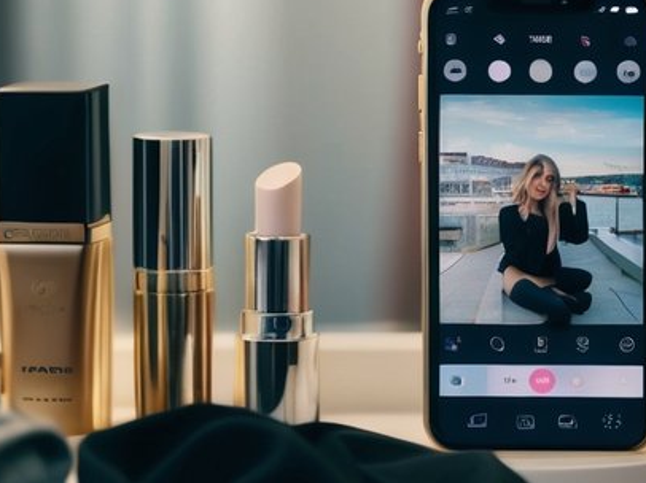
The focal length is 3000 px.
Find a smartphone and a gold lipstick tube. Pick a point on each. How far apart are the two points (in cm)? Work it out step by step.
Smartphone: pixel (540, 210), depth ≈ 94.3 cm
Gold lipstick tube: pixel (172, 270), depth ≈ 95.7 cm
Gap across the image ≈ 11.9 cm
Depth gap = 95.7 - 94.3 = 1.4 cm
Straight-line distance = sqrt(gap across the image^2 + depth gap^2) = sqrt(11.9^2 + 1.4^2) = 12.0 cm
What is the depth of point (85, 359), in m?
0.975
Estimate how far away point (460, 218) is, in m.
0.950
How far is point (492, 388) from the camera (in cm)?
95.6
